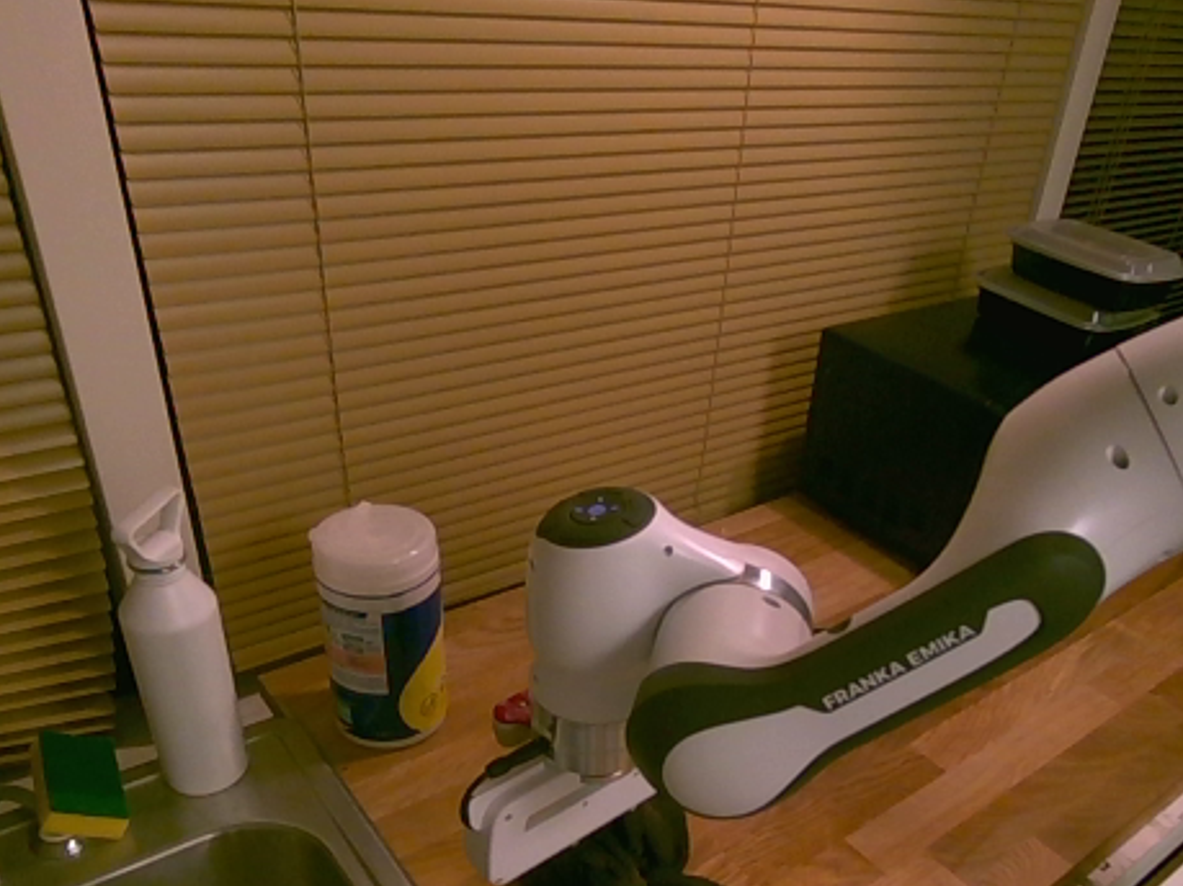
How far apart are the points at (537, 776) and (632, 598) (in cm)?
15.3
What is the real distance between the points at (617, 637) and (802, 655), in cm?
12.8
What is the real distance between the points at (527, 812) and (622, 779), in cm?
8.1
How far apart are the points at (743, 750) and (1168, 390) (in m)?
0.267
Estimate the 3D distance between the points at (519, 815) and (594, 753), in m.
0.064
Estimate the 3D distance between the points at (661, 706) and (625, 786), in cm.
20.8
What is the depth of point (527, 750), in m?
0.663
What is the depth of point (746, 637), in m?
0.561
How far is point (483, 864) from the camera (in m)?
0.682
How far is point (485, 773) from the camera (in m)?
0.650
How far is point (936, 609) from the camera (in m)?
0.492
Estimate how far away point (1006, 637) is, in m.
0.498
